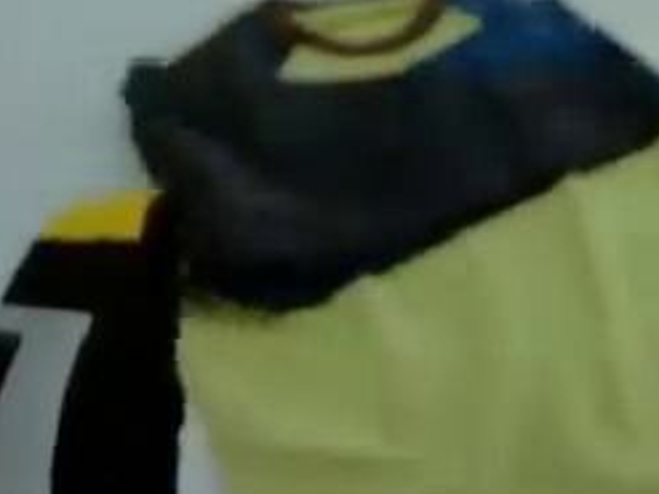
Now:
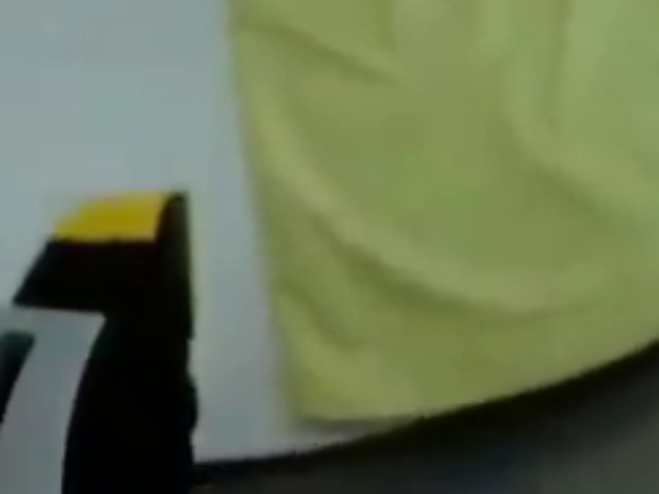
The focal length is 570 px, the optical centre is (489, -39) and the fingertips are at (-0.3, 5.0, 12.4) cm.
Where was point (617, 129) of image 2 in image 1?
out of view
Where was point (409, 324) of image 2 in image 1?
out of view
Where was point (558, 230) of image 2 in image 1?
out of view
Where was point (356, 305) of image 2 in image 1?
out of view
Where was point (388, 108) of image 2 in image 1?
out of view
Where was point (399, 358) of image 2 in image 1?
out of view
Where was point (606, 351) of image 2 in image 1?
out of view
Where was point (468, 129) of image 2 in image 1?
[533, 485]
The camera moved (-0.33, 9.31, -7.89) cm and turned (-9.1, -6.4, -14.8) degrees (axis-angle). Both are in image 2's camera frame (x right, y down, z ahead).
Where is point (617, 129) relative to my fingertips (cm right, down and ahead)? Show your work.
Same point in image 1: out of view, so can't triangulate
Depth by eye ≈ 28.3 cm
Right of the camera ≈ 6.7 cm
Down from the camera ≈ 8.8 cm
Offset = (right, down, depth) - fingertips = (6.7, 8.8, 28.3) - (-0.3, 5.0, 12.4) = (7.0, 3.8, 15.9) cm
If I closed now, would that point be between the fingertips? no
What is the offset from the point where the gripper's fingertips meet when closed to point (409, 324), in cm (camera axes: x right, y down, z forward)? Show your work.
Same point in image 1: out of view, so can't triangulate
Depth by eye ≈ 17.4 cm
Right of the camera ≈ -2.9 cm
Down from the camera ≈ 13.1 cm
Offset = (right, down, depth) - fingertips = (-2.9, 13.1, 17.4) - (-0.3, 5.0, 12.4) = (-2.6, 8.1, 5.0) cm
If I closed now, would that point be between the fingertips? no
